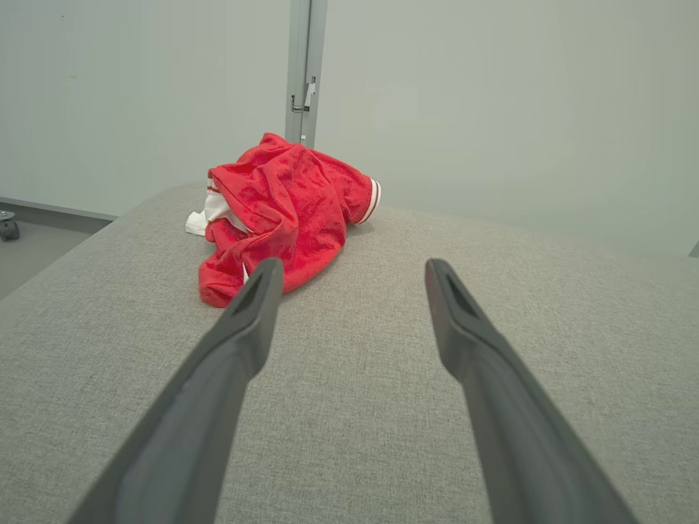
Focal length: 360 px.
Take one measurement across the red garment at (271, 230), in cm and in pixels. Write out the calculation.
Physical size ≈ 13.8 cm
Edge pixels: (205, 204), (335, 257)
Size in the image = √((335 − 205)² + (257 − 204)²) = 140 px
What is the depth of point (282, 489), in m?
0.207
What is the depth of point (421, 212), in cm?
51.5
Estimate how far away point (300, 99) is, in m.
0.737
